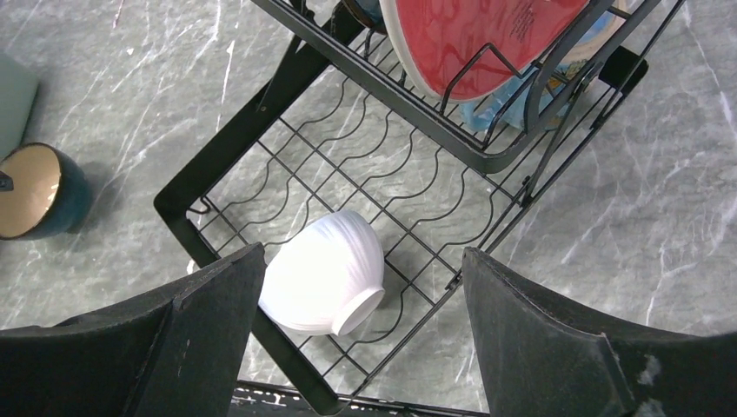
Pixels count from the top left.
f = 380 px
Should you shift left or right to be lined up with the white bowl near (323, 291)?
From what I can see, left.
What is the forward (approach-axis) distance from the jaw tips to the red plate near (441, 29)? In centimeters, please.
About 3.7 cm.
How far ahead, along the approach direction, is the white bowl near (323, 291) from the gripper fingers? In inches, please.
2.1 in ahead.
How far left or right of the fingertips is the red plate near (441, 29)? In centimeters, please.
Best guess: 2.6 cm to the right.
